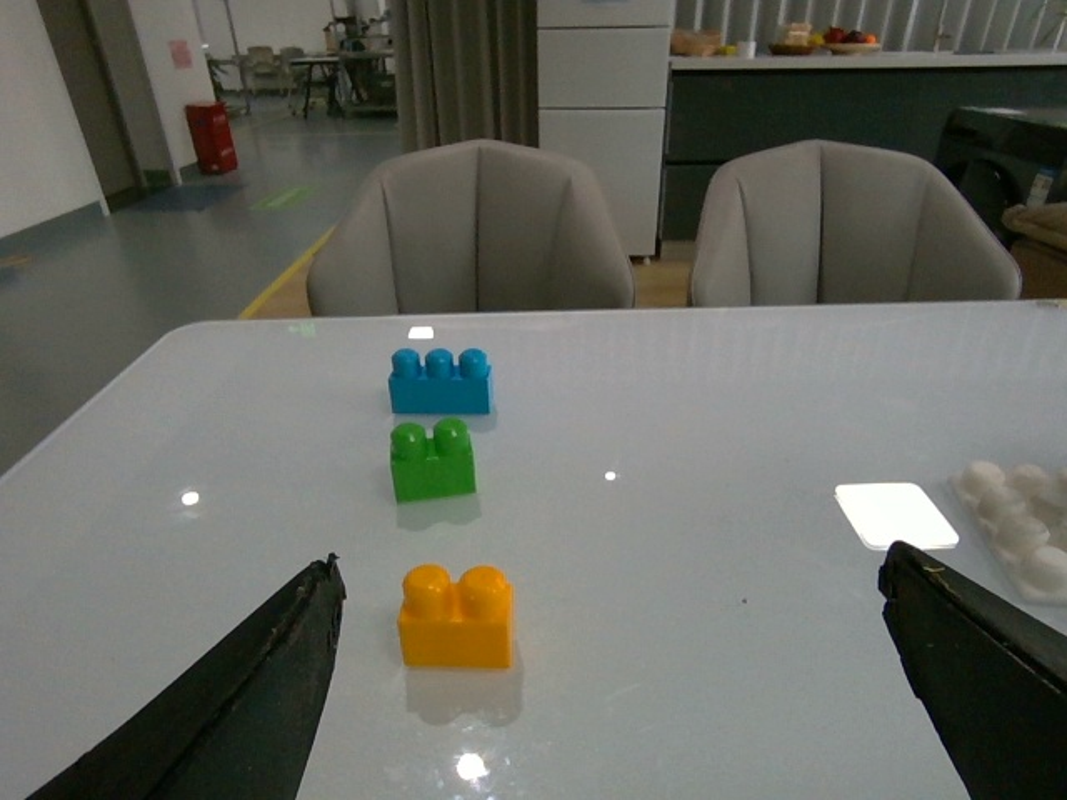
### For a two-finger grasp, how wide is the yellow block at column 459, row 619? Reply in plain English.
The yellow block at column 459, row 619 measures 6.3 centimetres across.

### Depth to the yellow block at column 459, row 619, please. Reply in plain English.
The yellow block at column 459, row 619 appears at a camera distance of 36.8 centimetres.

